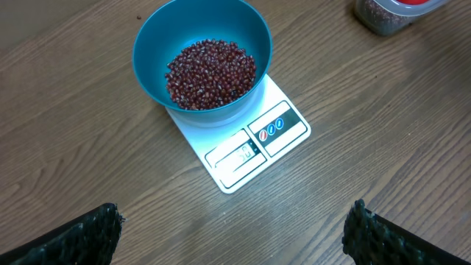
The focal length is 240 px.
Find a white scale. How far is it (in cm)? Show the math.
Position in the image: (239, 143)
Endpoints: (195, 153), (283, 93)
Size in pixels = sqrt((283 - 195)^2 + (153 - 93)^2) = 107 px
Real size: about 15.1 cm
Distance from the camera = focal length * real size / size in pixels = 240 * 15.1 / 107 = 33.9 cm
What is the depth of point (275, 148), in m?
0.33
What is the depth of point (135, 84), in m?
0.39
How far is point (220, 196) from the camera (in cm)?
33.0
